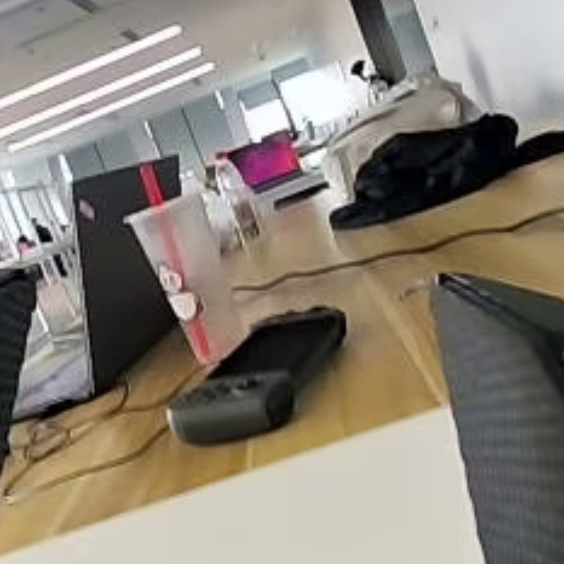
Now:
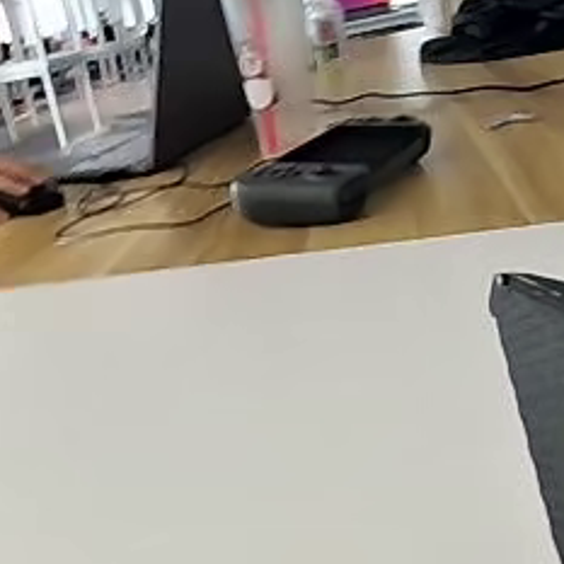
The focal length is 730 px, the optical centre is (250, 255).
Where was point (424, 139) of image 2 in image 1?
[340, 325]
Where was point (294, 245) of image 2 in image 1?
[233, 465]
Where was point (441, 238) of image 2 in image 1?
[365, 433]
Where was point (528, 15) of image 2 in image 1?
[418, 173]
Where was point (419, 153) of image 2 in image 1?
[338, 340]
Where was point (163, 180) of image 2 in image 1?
[105, 405]
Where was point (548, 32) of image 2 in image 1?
[437, 187]
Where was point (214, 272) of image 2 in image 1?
[161, 507]
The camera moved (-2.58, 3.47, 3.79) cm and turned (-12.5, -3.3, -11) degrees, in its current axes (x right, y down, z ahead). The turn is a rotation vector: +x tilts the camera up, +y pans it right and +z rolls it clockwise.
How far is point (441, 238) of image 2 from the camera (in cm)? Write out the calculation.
Match in image 1: (365, 433)
Lens distortion: small
With the camera's turn undone = (365, 433) rotated by (12.5, 3.3, 11) degrees = (384, 294)
Shift in x = 384 - 441 = -57 px
Pixels from centre = 384 - 250 = 134 px
Depth = (focal length × move right - pixels from centre × move ahead) / shift = (730 × (-2.58) - 134 × 3.79) / (-57) = (-1883.4 - 507.86) / (-57) = -2391.26 / (-57) = 42.0 cm
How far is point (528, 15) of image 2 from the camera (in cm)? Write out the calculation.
Match in image 1: (418, 173)
Lens distortion: small
With the camera's turn undone = (418, 173) rotated by (12.5, 3.3, 11) degrees = (501, 44)
Shift in y = 44 - 15 = 29 px
Pixels from centre = 44 - 255 = -211 px
Depth = (focal length × move down - pixels from centre × move ahead) / shift = (730 × 3.47 - (-211) × 3.79) / 29 = (2533.1 - (-799.69)) / 29 = 3332.79 / 29 = 114.9 cm
